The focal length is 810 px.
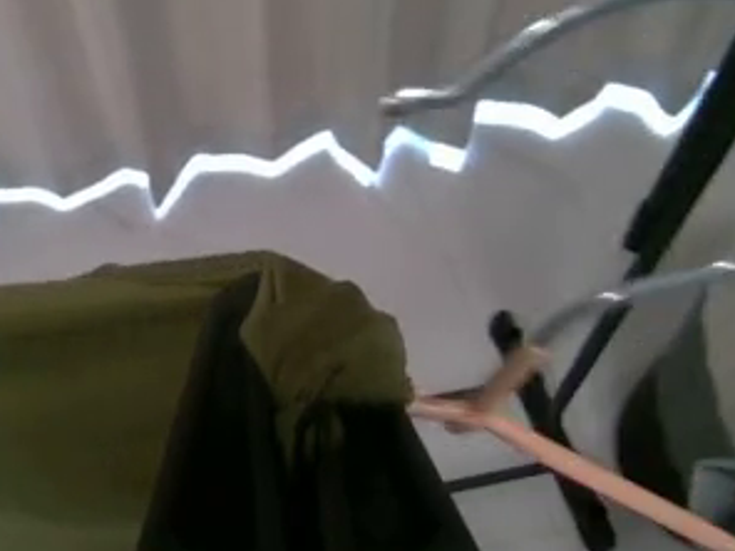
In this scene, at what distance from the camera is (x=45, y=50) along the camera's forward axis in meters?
1.274

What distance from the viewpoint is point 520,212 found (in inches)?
62.33

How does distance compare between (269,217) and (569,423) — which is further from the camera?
(269,217)

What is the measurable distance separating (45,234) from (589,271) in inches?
39.24

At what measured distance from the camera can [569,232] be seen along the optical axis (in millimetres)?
1564

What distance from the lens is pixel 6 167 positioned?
4.802 feet

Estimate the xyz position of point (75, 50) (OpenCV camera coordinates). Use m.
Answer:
(-0.487, -0.379, 1.298)

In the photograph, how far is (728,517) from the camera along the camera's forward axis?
2.866ft

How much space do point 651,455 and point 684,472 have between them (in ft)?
0.294

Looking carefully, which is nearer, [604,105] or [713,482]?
[713,482]

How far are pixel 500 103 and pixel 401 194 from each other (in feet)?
0.944

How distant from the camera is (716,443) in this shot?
3.246 feet

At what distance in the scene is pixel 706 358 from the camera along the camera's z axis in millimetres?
1020

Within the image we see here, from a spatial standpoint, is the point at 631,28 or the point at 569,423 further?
the point at 631,28

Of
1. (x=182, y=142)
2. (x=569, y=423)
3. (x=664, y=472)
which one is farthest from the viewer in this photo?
(x=182, y=142)

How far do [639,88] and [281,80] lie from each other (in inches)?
28.67

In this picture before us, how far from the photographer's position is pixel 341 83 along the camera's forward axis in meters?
1.514

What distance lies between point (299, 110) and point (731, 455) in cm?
95.7

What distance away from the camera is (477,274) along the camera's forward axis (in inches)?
58.79

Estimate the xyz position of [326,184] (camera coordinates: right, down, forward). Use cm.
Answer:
(-8.6, -17.5, 158.7)

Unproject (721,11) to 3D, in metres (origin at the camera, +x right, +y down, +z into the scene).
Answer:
(0.615, -0.470, 1.617)

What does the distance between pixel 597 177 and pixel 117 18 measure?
933mm

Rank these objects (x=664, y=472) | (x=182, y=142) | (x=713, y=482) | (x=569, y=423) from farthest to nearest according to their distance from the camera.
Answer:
(x=182, y=142)
(x=569, y=423)
(x=664, y=472)
(x=713, y=482)
